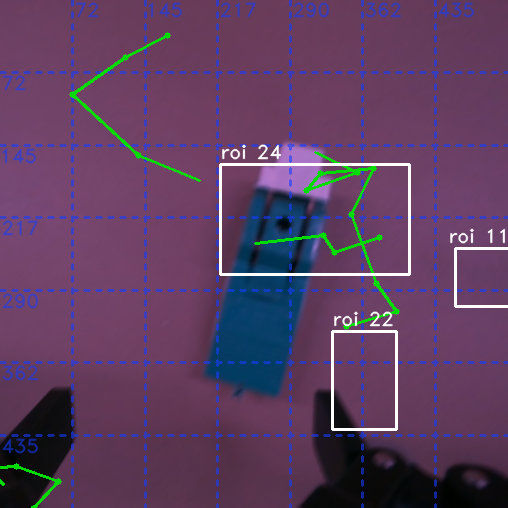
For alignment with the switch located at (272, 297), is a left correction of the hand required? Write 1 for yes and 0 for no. 0
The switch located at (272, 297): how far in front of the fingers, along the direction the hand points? ~6.6 cm.
